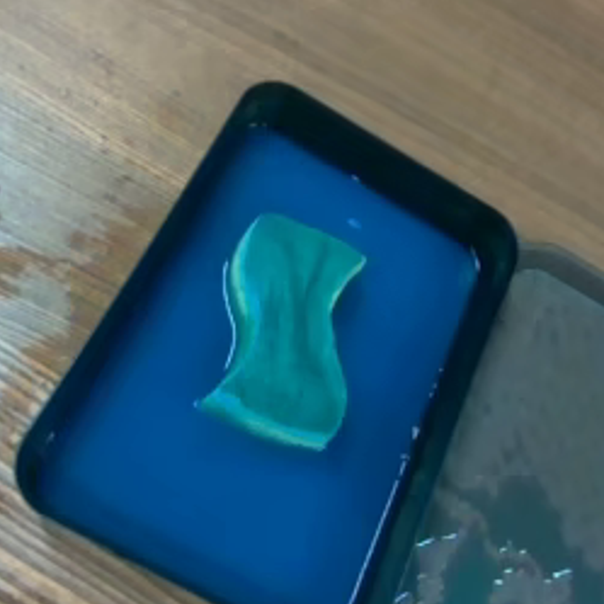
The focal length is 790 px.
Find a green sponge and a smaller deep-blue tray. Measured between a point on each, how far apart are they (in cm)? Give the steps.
Green sponge: at (280, 396), depth ≈ 39.4 cm
Smaller deep-blue tray: at (268, 522), depth ≈ 39.8 cm
Gap across the image ≈ 6.5 cm
Depth gap = 39.8 - 39.4 = 0.4 cm
Distance = √(gap across the image² + depth gap²) = √(6.5² + 0.4²) = 6.5 cm
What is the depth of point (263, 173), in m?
0.468
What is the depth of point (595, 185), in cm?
55.7
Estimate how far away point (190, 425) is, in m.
0.402
